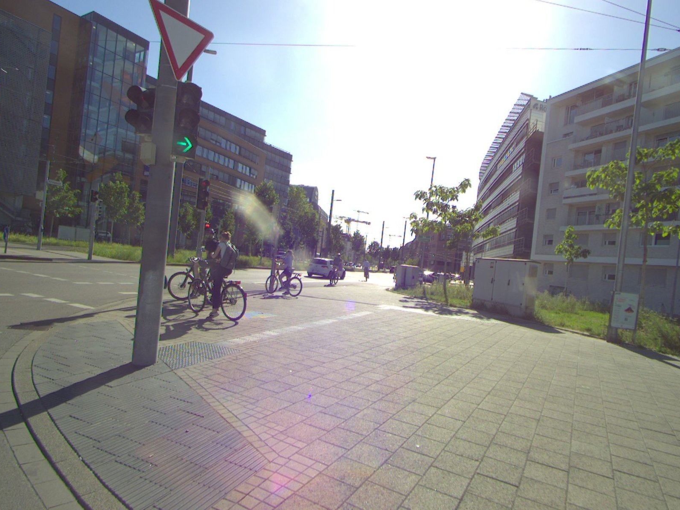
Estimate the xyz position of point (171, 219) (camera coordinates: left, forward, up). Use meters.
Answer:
(2.03, 5.13, 0.41)

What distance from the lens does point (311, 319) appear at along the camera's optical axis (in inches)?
375

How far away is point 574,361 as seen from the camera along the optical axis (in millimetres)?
7369

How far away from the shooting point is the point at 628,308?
33.7ft

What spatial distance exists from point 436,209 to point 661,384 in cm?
1523

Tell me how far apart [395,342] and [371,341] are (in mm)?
444

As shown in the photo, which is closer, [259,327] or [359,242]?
[259,327]

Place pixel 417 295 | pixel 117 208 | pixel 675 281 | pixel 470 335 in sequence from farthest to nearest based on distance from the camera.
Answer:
pixel 117 208 > pixel 675 281 > pixel 417 295 > pixel 470 335

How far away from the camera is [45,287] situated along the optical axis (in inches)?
411

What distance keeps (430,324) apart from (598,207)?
37182 mm

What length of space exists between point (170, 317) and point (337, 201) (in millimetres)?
45880

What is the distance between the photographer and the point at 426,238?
28.3 meters

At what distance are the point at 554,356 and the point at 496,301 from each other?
734cm

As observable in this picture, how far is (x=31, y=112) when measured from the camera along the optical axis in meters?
50.4

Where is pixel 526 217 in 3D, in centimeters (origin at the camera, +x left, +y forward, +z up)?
(-2123, 4727, 403)

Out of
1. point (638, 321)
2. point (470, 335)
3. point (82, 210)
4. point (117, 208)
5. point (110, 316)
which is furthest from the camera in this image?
point (82, 210)

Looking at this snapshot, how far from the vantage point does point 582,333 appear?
11385 millimetres

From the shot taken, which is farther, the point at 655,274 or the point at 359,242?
the point at 359,242

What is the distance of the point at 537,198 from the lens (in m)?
47.2

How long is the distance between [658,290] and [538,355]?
1396 inches

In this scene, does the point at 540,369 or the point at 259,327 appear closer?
the point at 540,369

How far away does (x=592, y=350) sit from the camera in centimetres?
877

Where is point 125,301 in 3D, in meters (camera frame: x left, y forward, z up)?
(5.14, 10.16, -1.08)
